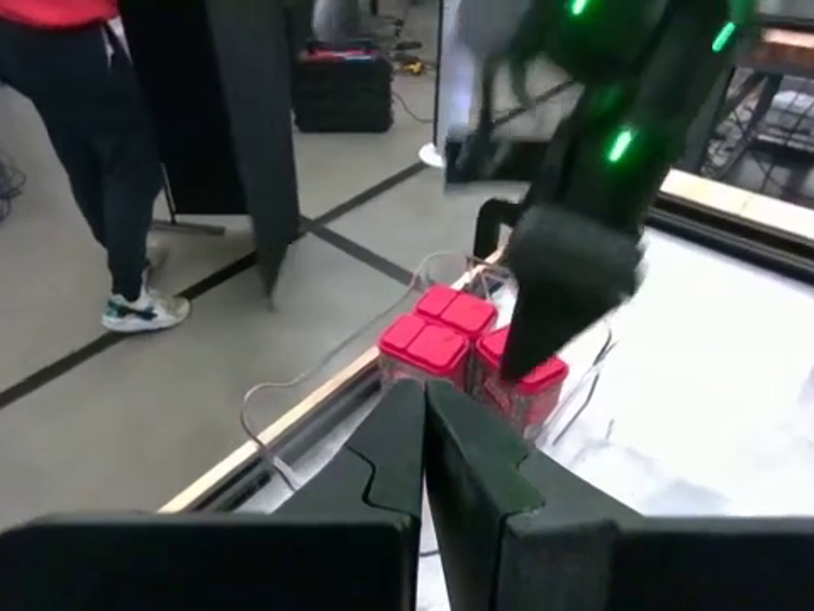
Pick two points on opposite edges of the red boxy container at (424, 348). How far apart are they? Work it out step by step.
True size ≈ 6.9 cm
Edges: (380, 348), (466, 354)
Apparent size = √((466 − 380)² + (354 − 348)²) = 86 px
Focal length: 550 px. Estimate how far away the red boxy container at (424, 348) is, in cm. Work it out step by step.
Depth = focal length × true size / apparent size = 550 × 6.9 / 86 = 44.1 cm
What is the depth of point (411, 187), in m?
2.675
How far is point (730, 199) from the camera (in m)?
0.748
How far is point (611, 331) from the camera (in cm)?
56.5
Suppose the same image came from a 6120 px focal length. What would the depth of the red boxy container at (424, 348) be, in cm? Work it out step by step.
Depth = focal length × true size / apparent size = 6120 × 6.9 / 86 = 491.0 cm
